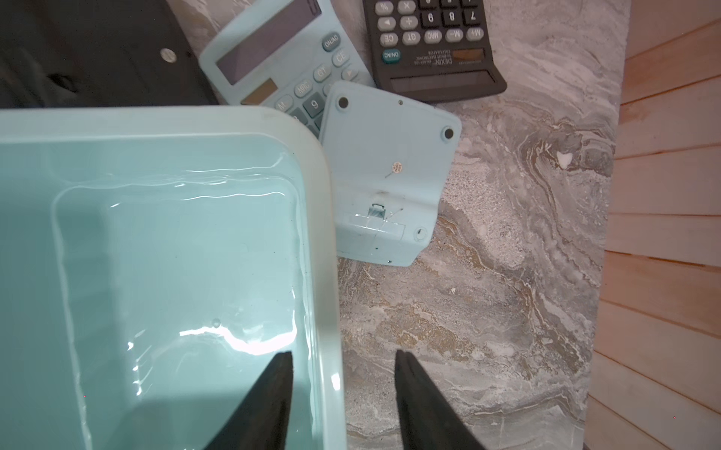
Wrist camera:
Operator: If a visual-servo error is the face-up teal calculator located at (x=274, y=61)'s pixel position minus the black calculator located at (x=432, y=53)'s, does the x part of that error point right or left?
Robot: left
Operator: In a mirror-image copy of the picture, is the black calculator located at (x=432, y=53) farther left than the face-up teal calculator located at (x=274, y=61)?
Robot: yes
